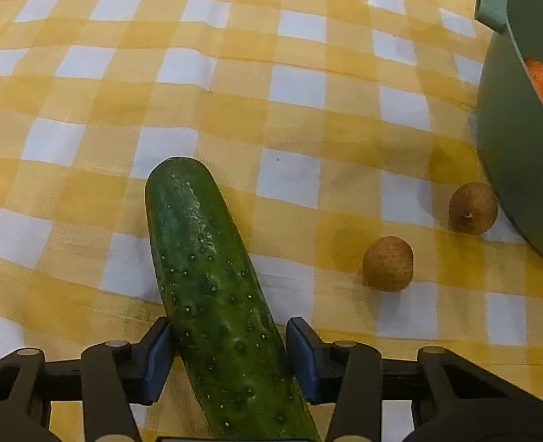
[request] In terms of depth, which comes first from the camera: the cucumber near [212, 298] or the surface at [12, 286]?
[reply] cucumber near [212, 298]
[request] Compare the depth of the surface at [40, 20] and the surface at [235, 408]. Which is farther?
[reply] surface at [40, 20]
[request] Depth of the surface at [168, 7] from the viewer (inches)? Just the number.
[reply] 9.3
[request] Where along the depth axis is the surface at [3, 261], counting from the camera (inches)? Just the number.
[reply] 6.3
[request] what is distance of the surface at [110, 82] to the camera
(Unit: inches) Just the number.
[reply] 8.1
